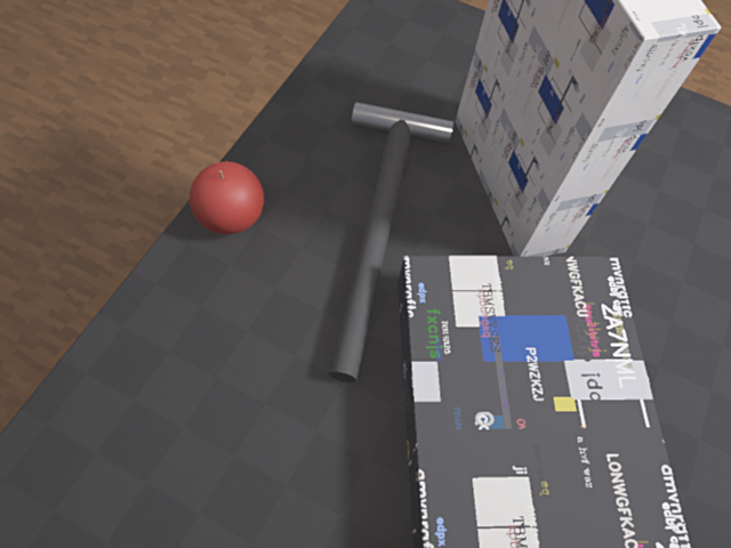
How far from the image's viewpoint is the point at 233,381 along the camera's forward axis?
552mm

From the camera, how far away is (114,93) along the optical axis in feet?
5.608

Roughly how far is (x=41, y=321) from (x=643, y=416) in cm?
129.9

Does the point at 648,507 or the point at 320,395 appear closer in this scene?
the point at 648,507

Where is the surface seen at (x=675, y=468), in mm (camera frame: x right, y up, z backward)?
(272, -171, -540)

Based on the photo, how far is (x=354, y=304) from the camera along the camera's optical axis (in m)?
0.568

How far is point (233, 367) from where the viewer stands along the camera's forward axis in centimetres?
55.8

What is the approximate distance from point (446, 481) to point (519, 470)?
58mm

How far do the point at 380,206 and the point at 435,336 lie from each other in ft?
0.524

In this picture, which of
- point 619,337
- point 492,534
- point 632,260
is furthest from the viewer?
point 632,260

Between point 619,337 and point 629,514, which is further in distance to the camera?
point 619,337

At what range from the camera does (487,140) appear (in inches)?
25.05

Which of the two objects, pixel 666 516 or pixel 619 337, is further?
pixel 619 337

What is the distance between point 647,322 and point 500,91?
10.49 inches

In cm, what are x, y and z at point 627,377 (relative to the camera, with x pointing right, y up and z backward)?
(22.1, -8.7, -51.9)

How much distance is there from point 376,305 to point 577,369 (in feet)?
0.628

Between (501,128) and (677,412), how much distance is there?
0.311m

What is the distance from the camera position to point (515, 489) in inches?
18.54

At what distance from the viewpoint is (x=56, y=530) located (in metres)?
0.487

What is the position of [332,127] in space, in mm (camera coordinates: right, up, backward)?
(-37, 166, -697)

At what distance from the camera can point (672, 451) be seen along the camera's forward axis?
0.547 metres

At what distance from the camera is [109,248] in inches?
58.31

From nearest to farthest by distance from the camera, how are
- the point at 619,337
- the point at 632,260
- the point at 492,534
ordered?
1. the point at 492,534
2. the point at 619,337
3. the point at 632,260
